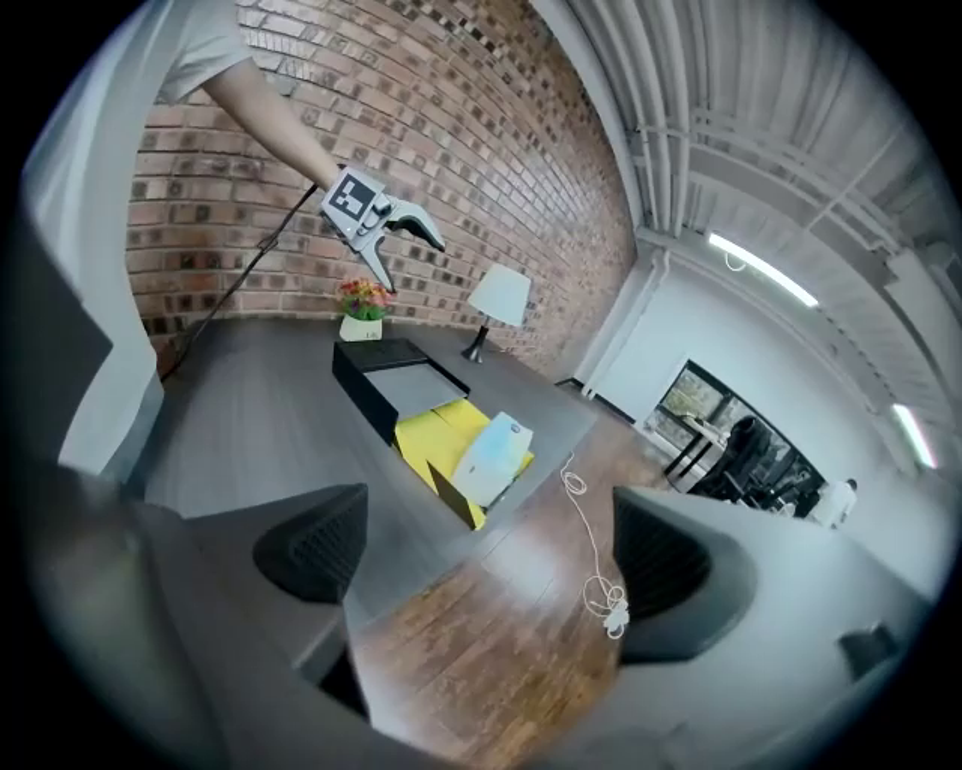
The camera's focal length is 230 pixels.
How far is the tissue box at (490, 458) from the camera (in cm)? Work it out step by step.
Physical size ≈ 7.9 cm
Edge pixels: (470, 443), (515, 477)
Size in the image = sqrt((515 - 470)^2 + (477 - 443)^2) = 56 px
Depth = focal length * physical size / size in the image = 230 * 7.9 / 56 = 32.4 cm
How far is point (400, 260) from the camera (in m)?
0.746
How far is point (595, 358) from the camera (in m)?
3.458
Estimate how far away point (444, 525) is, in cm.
29.0
